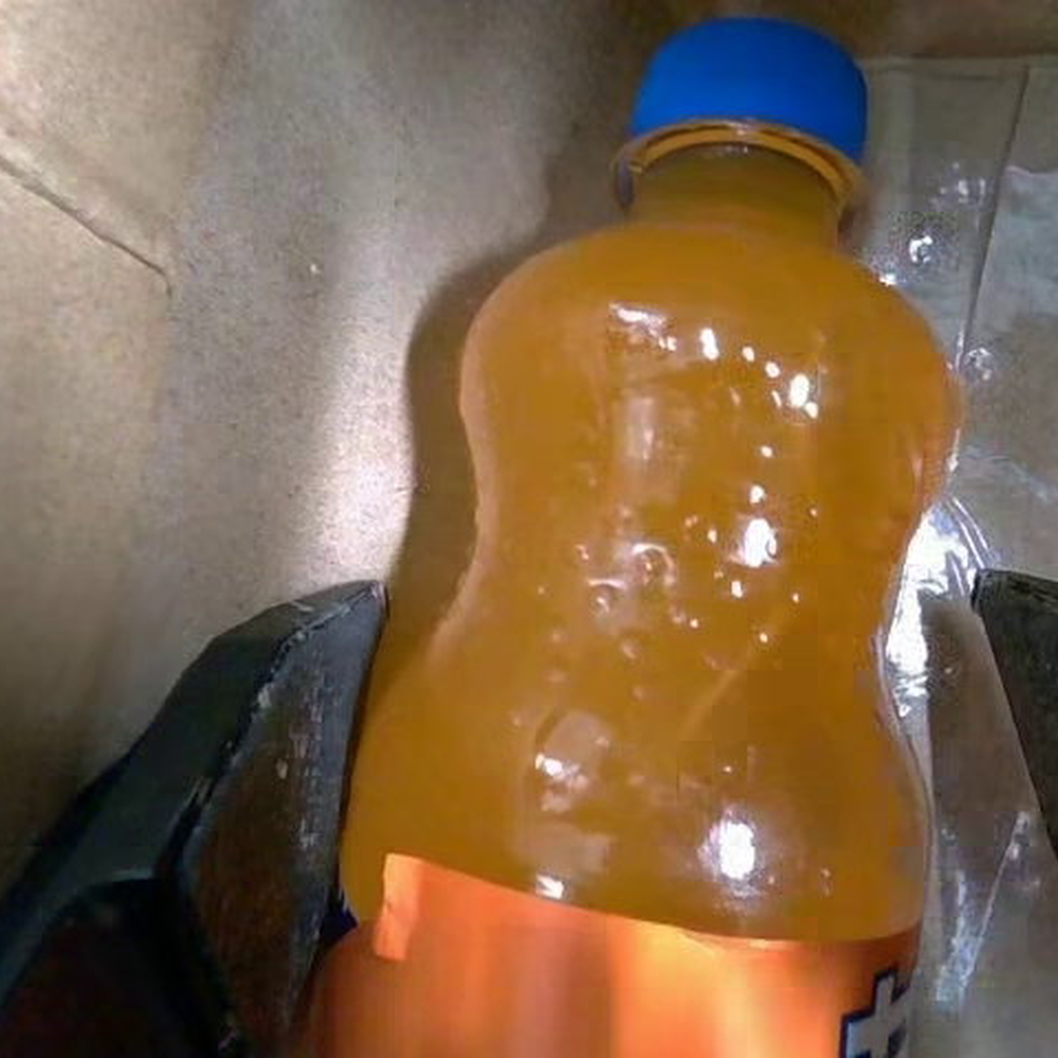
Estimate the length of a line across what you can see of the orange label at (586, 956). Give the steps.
Real size ≈ 5.2 cm
Opposite edges: (329, 956), (913, 956)
Size in pixels = 913 − 329 = 584 px
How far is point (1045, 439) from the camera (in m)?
0.11
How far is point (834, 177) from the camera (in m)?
0.09
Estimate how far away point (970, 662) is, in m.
0.11
